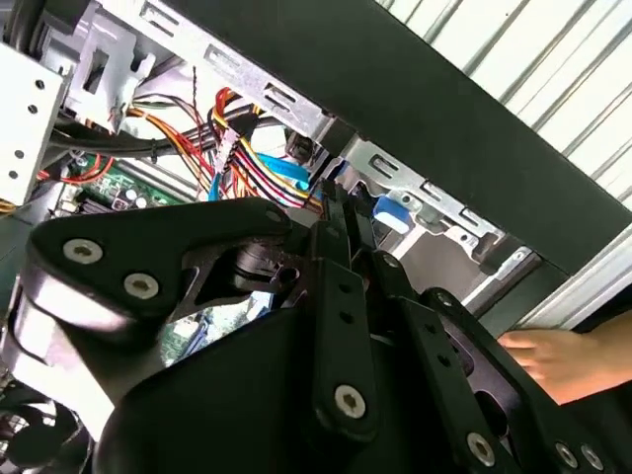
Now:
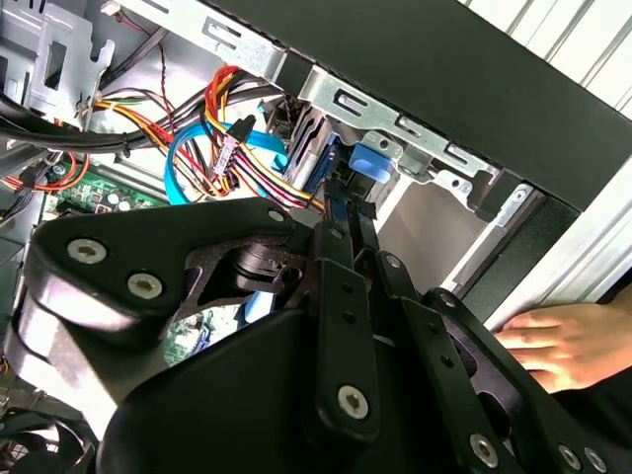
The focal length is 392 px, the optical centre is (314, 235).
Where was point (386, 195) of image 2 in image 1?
[401, 240]
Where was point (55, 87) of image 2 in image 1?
[93, 91]
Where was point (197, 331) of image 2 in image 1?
[197, 323]
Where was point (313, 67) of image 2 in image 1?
[355, 134]
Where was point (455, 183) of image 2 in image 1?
[464, 237]
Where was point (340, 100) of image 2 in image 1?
[375, 163]
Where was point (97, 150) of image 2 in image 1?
[125, 154]
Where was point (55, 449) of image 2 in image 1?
[52, 423]
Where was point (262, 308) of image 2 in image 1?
hidden
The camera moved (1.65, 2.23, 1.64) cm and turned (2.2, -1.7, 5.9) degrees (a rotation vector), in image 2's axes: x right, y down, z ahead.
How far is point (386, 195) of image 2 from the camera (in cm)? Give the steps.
In image 1: (401, 240)
Lens distortion: small
Without the rotation = (401, 240) rotated by (-2.2, 1.7, -5.9) degrees = (414, 245)
Disparity in y = 245 - 195 = 50 px
Pixels from centre = 245 - 235 = 10 px
Depth = (focal length * move down - pixels from centre * move ahead) / disparity = (392 * 2.23 - 10 * 1.64) / 50 = (874.16 - 16.4) / 50 = 857.76 / 50 = 17.2 cm
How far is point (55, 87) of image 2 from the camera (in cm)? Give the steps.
In image 1: (93, 91)
Lens distortion: small
Without the rotation = (93, 91) rotated by (-2.2, 1.7, -5.9) degrees = (98, 132)
Disparity in y = 132 - 87 = 45 px
Pixels from centre = 132 - 235 = -103 px
Depth = (focal length * move down - pixels from centre * move ahead) / disparity = (392 * 2.23 - (-103) * 1.64) / 45 = (874.16 - (-168.92)) / 45 = 1043.08 / 45 = 23.2 cm
